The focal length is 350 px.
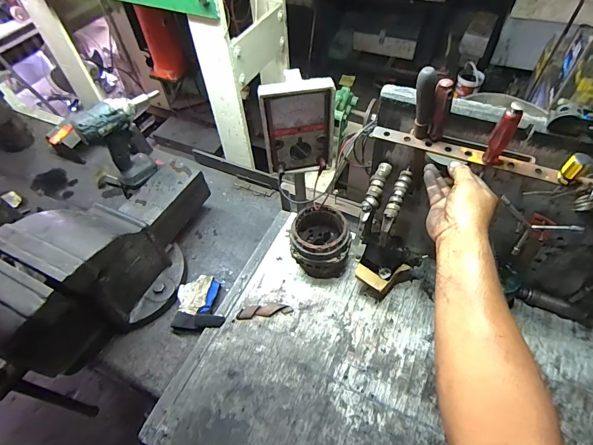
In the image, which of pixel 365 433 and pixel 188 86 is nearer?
pixel 365 433

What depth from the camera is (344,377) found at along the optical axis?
67.4 centimetres

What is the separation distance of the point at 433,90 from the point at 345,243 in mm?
346

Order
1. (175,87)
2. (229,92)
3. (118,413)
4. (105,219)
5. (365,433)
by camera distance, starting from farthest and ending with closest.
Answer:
1. (175,87)
2. (118,413)
3. (229,92)
4. (105,219)
5. (365,433)

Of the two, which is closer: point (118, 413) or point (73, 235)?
point (73, 235)

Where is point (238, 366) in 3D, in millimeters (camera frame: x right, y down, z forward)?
(-114, 285, 699)

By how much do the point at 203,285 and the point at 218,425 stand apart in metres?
0.286

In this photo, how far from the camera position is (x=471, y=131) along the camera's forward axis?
0.533 meters

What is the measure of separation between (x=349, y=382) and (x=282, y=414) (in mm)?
136

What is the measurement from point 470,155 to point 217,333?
1.923ft

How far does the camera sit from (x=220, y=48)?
89.9 centimetres

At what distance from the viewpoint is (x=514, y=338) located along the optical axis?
37.0 cm

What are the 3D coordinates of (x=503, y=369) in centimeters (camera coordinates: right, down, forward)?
(20.7, 14.7, 34.8)

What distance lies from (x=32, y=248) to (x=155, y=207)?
0.828ft

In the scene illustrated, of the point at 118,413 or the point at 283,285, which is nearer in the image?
the point at 283,285

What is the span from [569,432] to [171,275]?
82.9cm

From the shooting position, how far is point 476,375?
35.8 centimetres

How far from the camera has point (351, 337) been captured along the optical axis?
720 mm

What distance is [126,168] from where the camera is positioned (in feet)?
2.776

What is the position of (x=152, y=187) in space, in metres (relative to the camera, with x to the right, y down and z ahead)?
(-0.343, -0.084, 0.844)

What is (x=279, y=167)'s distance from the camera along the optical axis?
66.2cm

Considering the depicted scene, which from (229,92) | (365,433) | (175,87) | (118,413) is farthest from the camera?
(175,87)

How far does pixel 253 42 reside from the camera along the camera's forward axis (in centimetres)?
96.7
